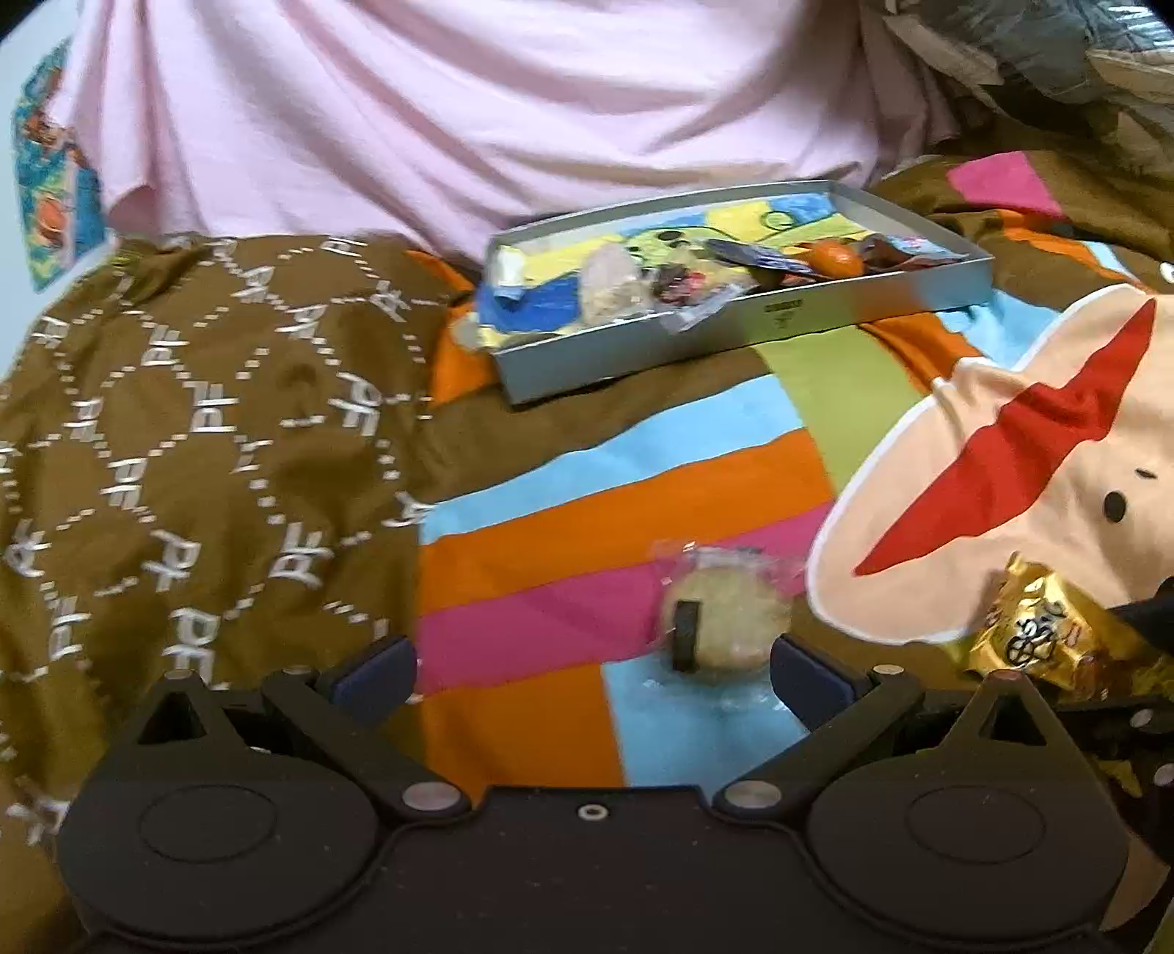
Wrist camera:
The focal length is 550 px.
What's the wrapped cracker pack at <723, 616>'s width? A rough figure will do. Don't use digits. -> Five centimetres.
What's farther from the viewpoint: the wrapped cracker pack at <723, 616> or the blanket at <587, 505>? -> The blanket.
